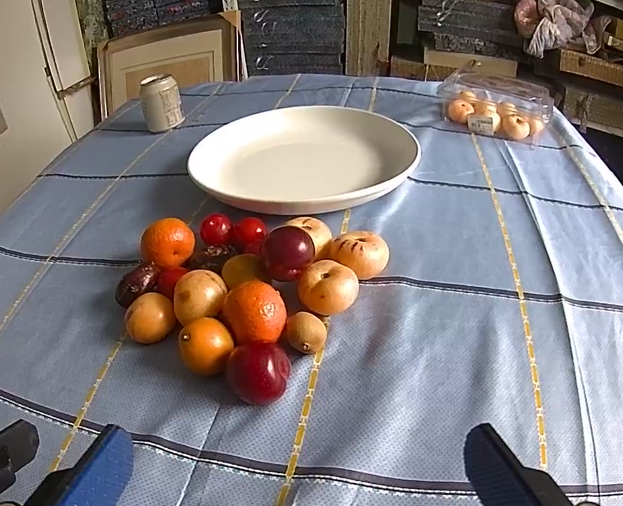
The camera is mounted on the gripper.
[INFO] pixel (128, 94) vs pixel (49, 330) depth delta: 119 cm
[INFO] range pixel (233, 394) to pixel (49, 330): 19 cm
[INFO] nearer of pixel (235, 132) and pixel (14, 86): pixel (235, 132)
